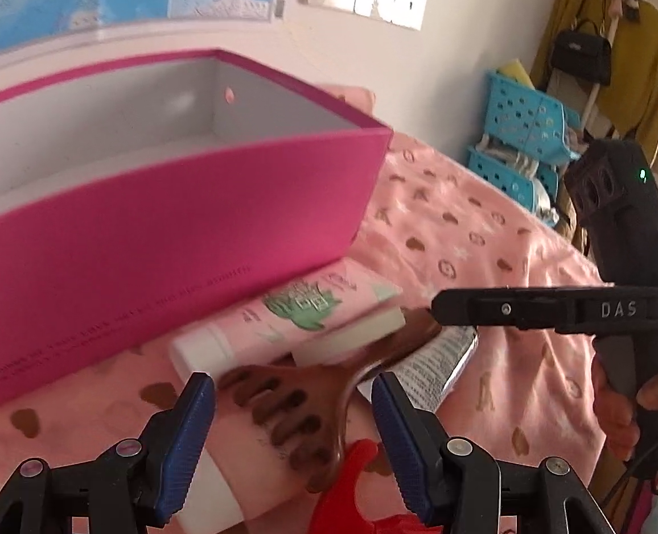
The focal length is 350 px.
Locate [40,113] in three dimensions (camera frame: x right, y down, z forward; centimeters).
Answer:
(-25.7, -14.9, 21.6)

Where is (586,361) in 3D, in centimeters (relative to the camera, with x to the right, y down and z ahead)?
(22.3, 7.5, 23.3)

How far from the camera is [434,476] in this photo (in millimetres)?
69

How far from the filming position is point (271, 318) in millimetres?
175

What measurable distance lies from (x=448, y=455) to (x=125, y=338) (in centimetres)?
16.2

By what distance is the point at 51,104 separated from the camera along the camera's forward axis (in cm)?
22.0

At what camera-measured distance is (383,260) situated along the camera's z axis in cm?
26.9

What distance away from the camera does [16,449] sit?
10.4 centimetres

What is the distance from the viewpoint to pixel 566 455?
0.554 ft

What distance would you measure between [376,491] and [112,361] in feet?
0.505

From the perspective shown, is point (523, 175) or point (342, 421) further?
point (523, 175)

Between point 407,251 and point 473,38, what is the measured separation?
64.3 cm

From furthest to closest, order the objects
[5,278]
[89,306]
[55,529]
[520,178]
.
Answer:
[520,178] → [89,306] → [5,278] → [55,529]

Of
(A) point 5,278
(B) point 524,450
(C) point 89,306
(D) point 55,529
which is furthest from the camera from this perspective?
(B) point 524,450

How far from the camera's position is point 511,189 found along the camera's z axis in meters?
0.796

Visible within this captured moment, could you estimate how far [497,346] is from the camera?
0.719ft

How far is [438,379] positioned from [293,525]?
9.8 centimetres

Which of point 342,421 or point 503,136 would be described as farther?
point 503,136

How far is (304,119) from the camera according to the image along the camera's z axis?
257mm

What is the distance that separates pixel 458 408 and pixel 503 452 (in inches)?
1.63

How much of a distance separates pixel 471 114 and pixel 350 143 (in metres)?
0.761

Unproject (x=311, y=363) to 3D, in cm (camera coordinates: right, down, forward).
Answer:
(-0.7, 4.3, 15.4)
